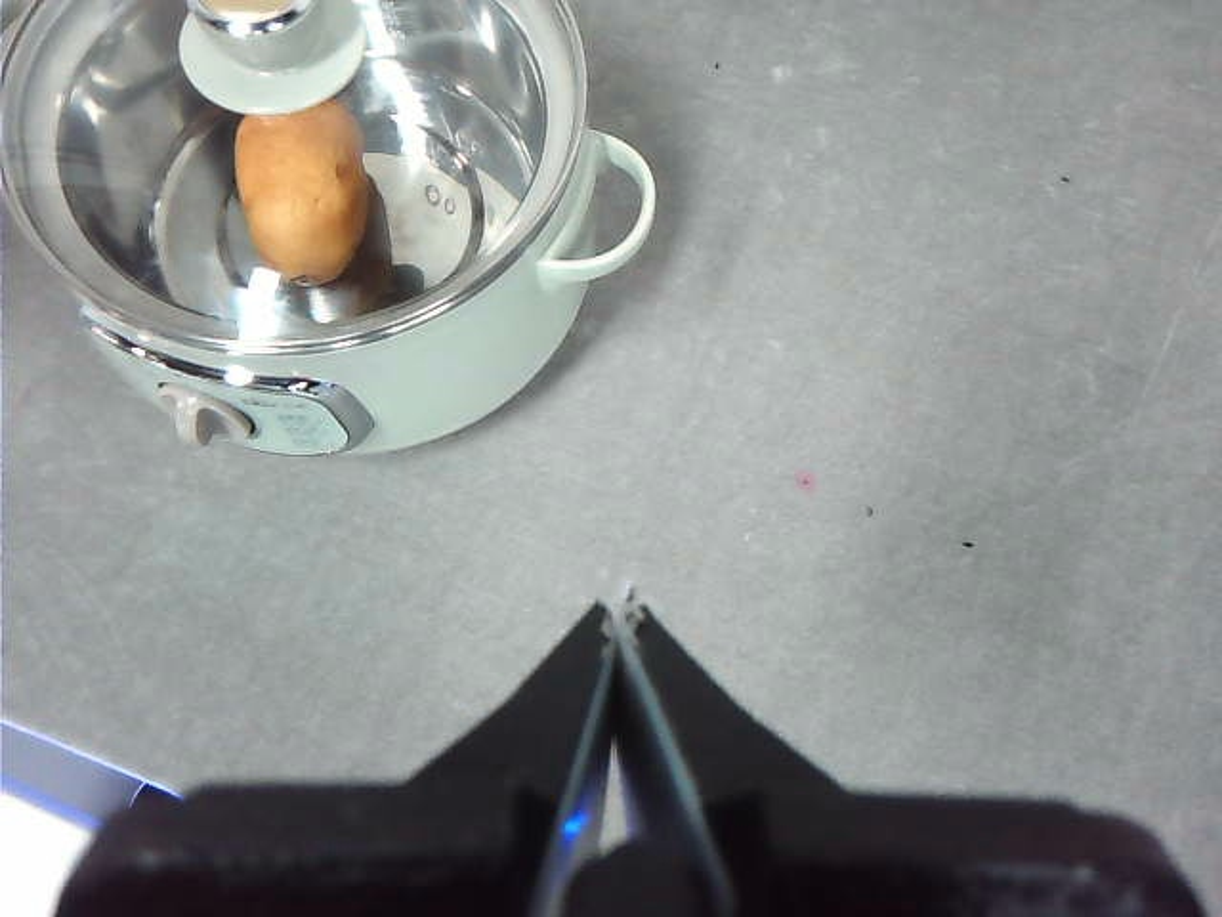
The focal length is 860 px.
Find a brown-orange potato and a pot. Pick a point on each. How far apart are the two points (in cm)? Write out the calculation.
Brown-orange potato: pixel (302, 186), depth ~ 38.2 cm
Pot: pixel (451, 363), depth ~ 37.0 cm
Difference in the image plane ~ 10.5 cm
Depth difference = 38.2 - 37.0 = 1.2 cm
Total distance = sqrt(difference in the image plane**2 + depth difference**2) = sqrt(10.5**2 + 1.2**2) = 10.6 cm
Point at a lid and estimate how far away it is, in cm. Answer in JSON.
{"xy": [451, 86], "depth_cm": 44.8}
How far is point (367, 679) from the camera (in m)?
0.422
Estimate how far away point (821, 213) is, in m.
0.517
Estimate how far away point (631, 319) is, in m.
0.490
